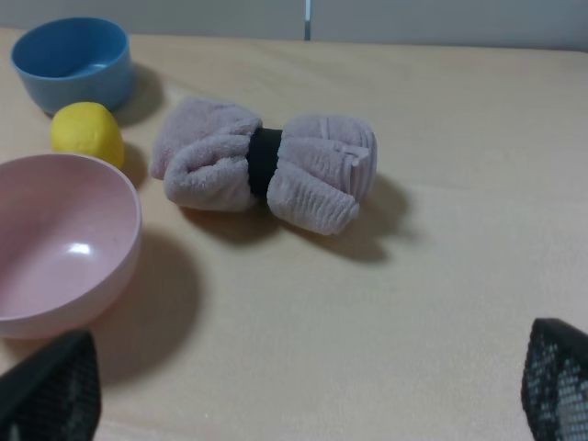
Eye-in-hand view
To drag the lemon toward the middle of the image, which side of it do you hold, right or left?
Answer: right
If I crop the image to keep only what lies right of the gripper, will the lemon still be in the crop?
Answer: no
